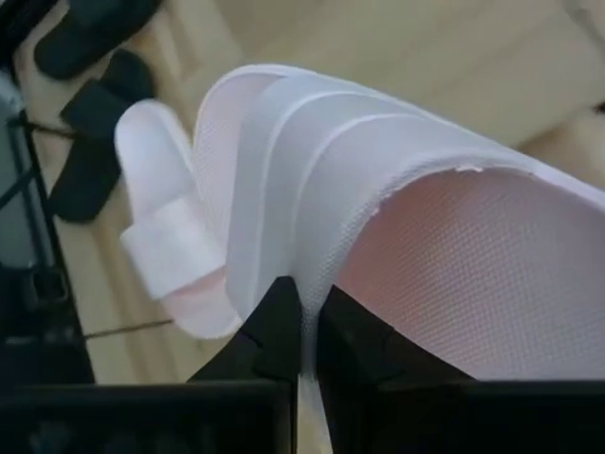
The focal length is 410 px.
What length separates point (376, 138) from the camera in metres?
0.11

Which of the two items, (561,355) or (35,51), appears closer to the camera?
(561,355)

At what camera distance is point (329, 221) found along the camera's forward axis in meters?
0.10

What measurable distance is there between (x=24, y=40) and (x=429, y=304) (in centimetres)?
79.5

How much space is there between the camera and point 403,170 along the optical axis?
92 mm

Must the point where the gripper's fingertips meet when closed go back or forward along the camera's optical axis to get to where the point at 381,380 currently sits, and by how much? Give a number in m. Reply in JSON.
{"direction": "back", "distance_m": 0.049}

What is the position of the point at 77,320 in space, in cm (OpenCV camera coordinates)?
(-30.9, 12.9, 54.4)

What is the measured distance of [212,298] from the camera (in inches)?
15.07

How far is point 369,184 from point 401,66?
0.29 metres

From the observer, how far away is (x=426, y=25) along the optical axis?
1.118 feet

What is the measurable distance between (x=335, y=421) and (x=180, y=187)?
0.35 metres

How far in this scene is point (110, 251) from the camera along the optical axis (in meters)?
0.53

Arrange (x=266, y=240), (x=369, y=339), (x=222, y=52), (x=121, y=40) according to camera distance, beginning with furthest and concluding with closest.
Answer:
(x=121, y=40) → (x=222, y=52) → (x=266, y=240) → (x=369, y=339)

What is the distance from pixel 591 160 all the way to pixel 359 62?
0.20 meters

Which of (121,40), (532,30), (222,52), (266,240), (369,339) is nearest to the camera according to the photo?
(369,339)

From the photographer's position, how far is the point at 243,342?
0.07 meters

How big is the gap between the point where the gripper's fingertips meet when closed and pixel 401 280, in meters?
0.06

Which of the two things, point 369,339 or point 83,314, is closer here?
point 369,339

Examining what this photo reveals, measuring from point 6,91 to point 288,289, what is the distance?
753 mm

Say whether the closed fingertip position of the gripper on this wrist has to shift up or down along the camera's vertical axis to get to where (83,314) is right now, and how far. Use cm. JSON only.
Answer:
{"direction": "down", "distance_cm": 10.1}

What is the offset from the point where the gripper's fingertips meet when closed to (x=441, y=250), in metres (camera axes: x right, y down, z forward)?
(0.046, -0.010, 0.040)

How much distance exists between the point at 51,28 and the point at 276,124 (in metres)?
0.68

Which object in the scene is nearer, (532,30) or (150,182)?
(532,30)

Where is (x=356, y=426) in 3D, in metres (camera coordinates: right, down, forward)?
(0.009, 0.033, 0.068)

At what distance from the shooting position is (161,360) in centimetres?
47.7

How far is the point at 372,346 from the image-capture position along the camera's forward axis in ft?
0.23

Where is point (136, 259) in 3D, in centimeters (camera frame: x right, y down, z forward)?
(-15.9, 3.1, 38.4)
